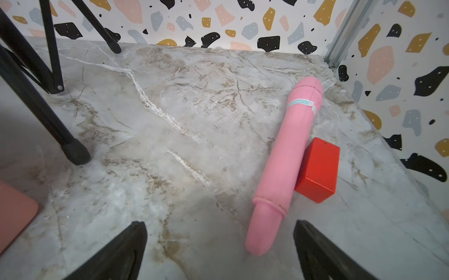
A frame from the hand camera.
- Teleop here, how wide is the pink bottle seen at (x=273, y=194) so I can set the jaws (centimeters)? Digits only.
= 3.0
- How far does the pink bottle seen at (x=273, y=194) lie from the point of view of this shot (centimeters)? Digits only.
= 14.0
